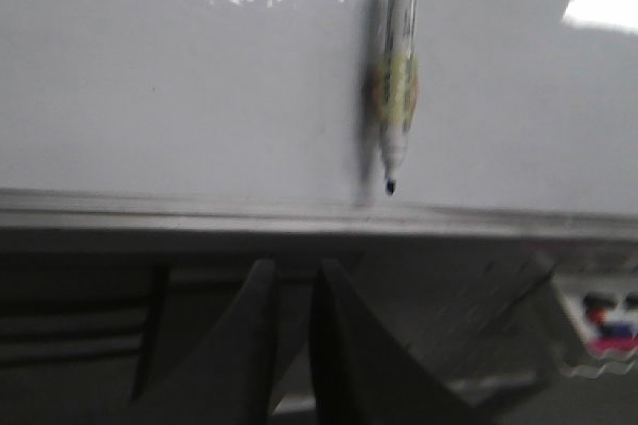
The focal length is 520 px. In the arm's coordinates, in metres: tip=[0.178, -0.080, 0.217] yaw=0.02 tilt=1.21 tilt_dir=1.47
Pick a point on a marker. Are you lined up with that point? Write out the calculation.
Marker: at (396, 90)
Going straight down, the gripper lands at: (297, 298)
Offset right in the image ~ 0.074 m
Offset up in the image ~ 0.174 m
Image right, in the arm's axes = (cos(yaw), sin(yaw)) = (cos(0.02), sin(0.02)) = (1.000, 0.020)
Image up, in the arm's axes = (-sin(yaw), cos(yaw)) = (-0.020, 1.000)
Move = offset right * image right + offset up * image up = 0.074 * (1.000, 0.020) + 0.174 * (-0.020, 1.000) = (0.071, 0.175) m
Target = tip + move = (0.178, -0.080) + (0.071, 0.175) = (0.249, 0.095) m
Distance to move = sqrt(0.071**2 + 0.175**2) = 0.189 m
Lined up (within 0.02 m)? 0.189 >= 0.02, so no
